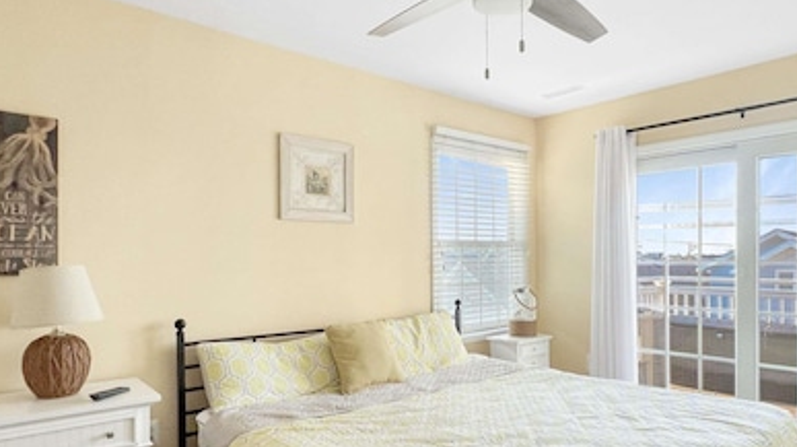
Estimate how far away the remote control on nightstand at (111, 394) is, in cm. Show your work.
Edges: (89, 399), (129, 387)
Actual span: about 19.1 cm
Apparent span = sqrt((129 - 89)^2 + (399 - 387)^2) = 42 px
Focal length: about 540 px
Distance from the camera = focal length * actual span / apparent span = 540 * 19.1 / 42 = 245.6 cm
